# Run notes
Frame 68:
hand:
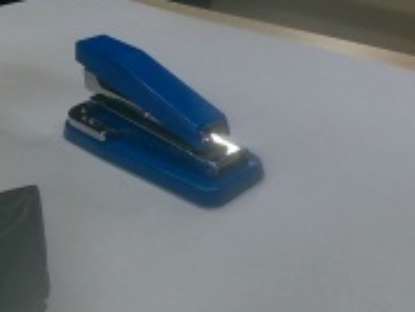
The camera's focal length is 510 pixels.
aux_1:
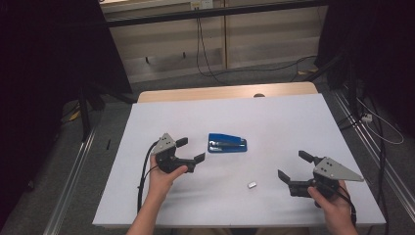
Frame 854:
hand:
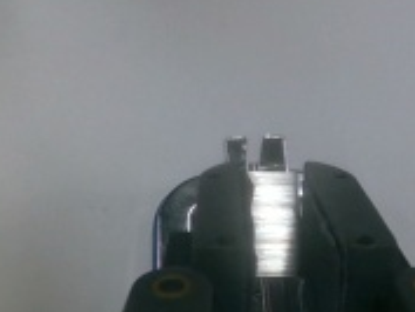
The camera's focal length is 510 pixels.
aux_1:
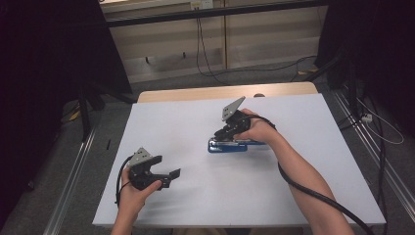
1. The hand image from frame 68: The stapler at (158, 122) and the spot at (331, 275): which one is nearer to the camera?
The spot at (331, 275) is closest.
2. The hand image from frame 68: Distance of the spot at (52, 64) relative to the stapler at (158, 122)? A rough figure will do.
About 198 millimetres, straight-line.
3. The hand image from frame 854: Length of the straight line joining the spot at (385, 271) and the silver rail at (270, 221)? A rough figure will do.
roughly 28 millimetres
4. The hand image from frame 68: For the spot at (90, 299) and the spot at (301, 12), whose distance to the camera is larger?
That would be the spot at (301, 12).
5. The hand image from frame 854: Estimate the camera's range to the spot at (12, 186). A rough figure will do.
Maybe 166 millimetres.
